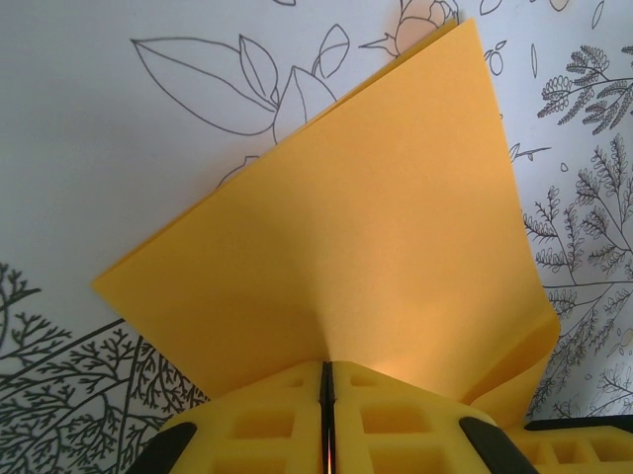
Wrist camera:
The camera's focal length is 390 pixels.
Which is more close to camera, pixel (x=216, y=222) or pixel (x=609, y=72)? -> pixel (x=216, y=222)
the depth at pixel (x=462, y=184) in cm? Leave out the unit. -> 9.9
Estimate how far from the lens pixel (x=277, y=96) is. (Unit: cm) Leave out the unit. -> 7.3
